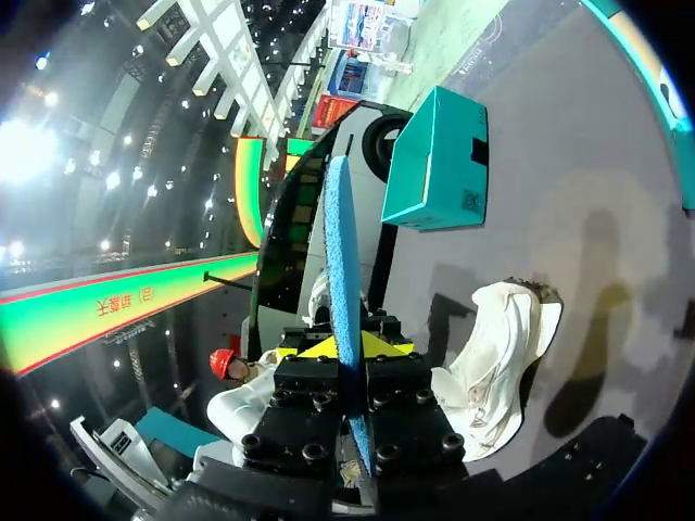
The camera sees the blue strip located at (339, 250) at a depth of 3.3 in.
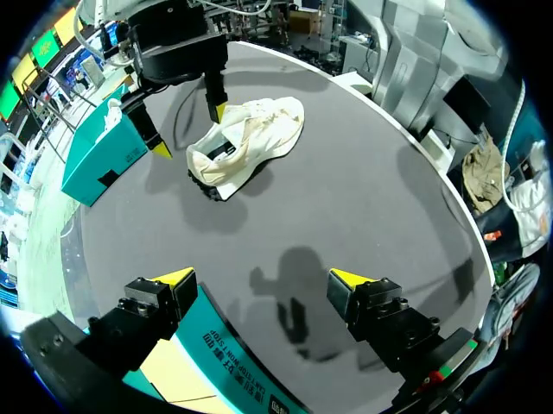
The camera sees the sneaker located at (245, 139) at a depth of 11.4 in.
